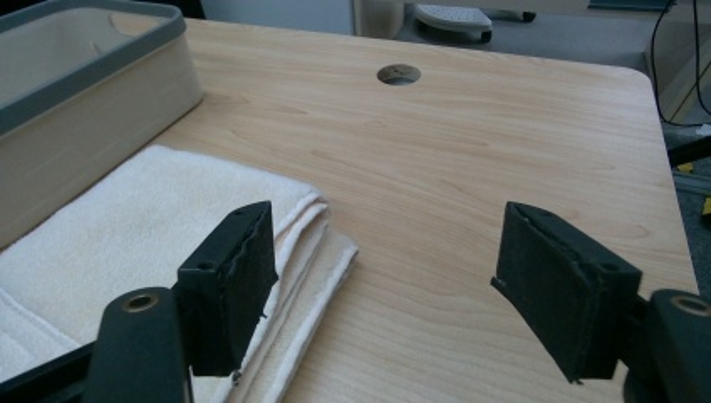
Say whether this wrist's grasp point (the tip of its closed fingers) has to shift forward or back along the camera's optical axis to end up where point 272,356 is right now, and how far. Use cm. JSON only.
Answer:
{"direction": "forward", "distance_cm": 6.2}

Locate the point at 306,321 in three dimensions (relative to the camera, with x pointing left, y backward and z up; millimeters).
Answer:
(25, -186, -61)

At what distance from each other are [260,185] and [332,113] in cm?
17.0

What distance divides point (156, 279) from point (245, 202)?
0.197ft

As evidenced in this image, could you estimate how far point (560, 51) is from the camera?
1608 millimetres

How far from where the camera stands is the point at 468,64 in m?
0.41

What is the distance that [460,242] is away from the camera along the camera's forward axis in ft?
0.80

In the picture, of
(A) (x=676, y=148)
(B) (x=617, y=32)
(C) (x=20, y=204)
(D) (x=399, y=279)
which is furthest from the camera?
(B) (x=617, y=32)

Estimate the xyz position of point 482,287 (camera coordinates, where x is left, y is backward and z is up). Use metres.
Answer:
(-0.076, -0.219, -0.052)

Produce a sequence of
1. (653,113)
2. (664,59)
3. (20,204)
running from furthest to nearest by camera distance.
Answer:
(664,59), (653,113), (20,204)

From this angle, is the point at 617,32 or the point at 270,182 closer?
the point at 270,182

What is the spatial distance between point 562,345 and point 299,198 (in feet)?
0.50

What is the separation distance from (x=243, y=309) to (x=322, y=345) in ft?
0.45

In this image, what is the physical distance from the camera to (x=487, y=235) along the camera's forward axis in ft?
0.80

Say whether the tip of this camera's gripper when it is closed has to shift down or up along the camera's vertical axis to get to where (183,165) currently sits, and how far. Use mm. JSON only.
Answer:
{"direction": "up", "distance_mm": 29}

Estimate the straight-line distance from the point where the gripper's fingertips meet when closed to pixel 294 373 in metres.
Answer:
0.11

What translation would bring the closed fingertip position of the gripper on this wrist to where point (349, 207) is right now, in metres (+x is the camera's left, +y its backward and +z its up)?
(0.013, -0.160, 0.002)

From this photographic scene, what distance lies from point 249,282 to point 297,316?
0.374 feet

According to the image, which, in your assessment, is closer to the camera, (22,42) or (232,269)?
(232,269)

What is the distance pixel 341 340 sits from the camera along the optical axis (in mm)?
203

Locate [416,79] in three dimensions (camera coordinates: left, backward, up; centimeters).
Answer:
(-6.8, -39.8, 13.2)

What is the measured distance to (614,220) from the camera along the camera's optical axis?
247 millimetres

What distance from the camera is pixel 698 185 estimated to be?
1.10 m

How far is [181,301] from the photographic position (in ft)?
0.22

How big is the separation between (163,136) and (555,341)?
0.37m

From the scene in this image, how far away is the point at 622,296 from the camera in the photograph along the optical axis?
0.06 m

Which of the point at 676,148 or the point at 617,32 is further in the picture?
the point at 617,32
